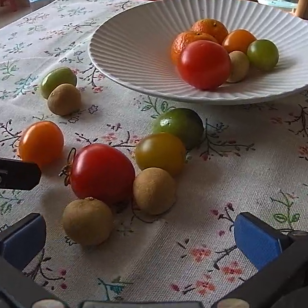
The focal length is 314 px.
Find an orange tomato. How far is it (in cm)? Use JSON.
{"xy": [40, 142], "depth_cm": 20.1}
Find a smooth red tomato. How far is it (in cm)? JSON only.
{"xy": [102, 171], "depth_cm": 16.9}
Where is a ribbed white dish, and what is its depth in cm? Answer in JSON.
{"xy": [134, 34], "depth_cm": 29.1}
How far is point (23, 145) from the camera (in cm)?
20.2
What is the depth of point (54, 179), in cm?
20.3
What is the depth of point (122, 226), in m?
0.17
